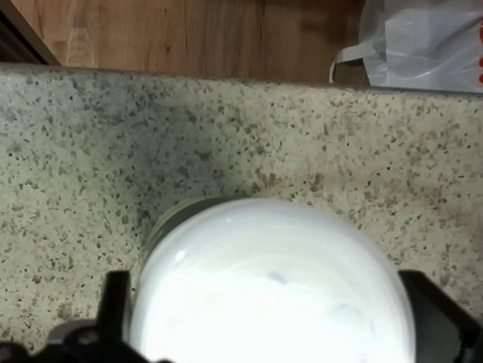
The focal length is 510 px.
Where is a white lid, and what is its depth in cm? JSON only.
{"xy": [273, 306], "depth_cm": 15.0}
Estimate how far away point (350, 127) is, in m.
0.348
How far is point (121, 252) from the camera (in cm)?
35.1
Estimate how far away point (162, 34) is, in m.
1.151
